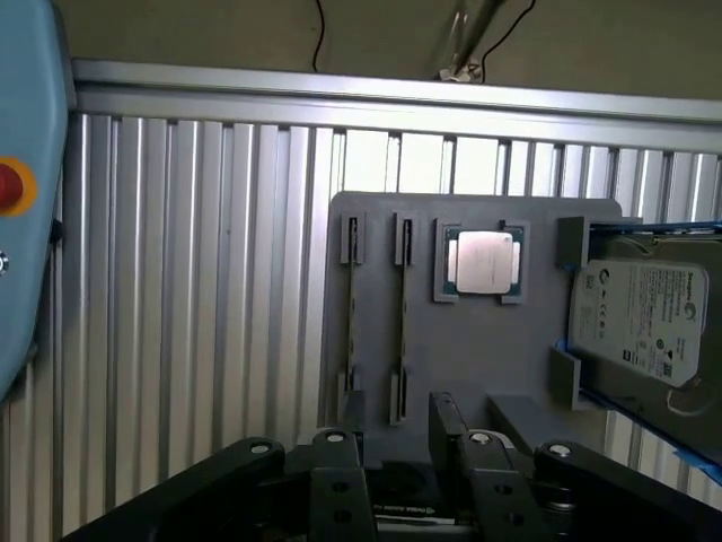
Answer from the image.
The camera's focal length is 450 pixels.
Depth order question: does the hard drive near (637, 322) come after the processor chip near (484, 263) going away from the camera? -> no
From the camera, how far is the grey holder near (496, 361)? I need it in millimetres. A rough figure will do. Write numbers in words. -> three hundred twenty millimetres
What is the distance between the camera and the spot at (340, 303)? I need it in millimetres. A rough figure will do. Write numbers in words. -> three hundred twenty millimetres
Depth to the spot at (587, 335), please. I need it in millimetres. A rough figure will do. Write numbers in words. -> two hundred eighty-eight millimetres
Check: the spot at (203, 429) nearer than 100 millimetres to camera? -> no
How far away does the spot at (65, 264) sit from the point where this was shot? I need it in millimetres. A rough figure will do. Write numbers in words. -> three hundred twenty-three millimetres
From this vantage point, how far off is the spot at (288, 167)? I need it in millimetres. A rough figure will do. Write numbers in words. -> three hundred twenty-two millimetres
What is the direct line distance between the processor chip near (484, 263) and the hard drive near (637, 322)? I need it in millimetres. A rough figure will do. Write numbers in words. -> ninety-seven millimetres
